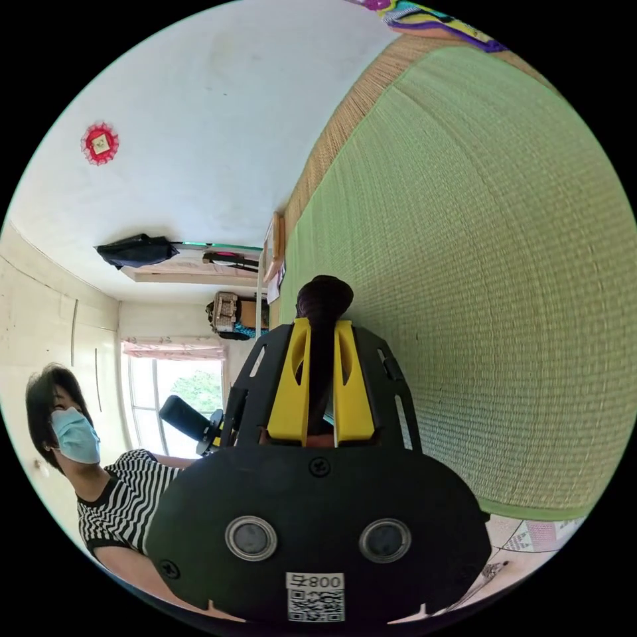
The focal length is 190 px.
Q: Point (283,196) and point (162,336): which of them is farther from the lens?
Options: point (283,196) | point (162,336)
A: point (162,336)
Q: Note to self: check how much farther point (263,258) is from the camera than point (235,206).
Options: 16.9cm | 3.6cm | 36.6cm | 7.8cm
A: 36.6cm
Q: Range to point (186,215)?
Options: 60.7cm | 106.4cm
A: 106.4cm
Q: I'd like to know the distance between point (263,258) and point (186,215).
Options: 124.8cm | 211.4cm | 73.7cm | 43.5cm
A: 73.7cm
Q: Estimate the distance from the camera to point (174,227).
Options: 115.6cm | 236.5cm | 165.4cm | 80.8cm
A: 115.6cm
Q: Work out how far point (249,306) is from the camera's viewpoint.
Options: 1512.9cm | 690.8cm | 315.4cm
A: 315.4cm
